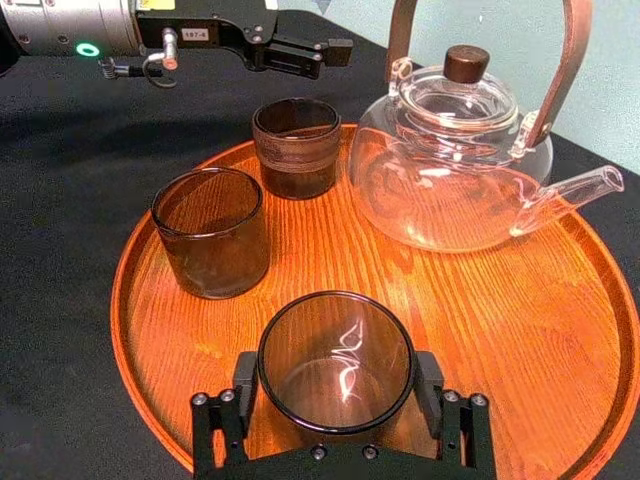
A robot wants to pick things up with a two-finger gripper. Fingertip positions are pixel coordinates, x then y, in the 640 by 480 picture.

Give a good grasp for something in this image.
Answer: [[147, 250], [281, 218]]

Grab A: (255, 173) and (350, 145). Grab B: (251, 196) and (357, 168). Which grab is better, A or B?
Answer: A

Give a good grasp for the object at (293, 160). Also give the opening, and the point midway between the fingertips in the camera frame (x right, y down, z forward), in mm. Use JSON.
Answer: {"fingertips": [[245, 152], [351, 147]], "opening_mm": 90, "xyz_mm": [-20, -81, 332]}

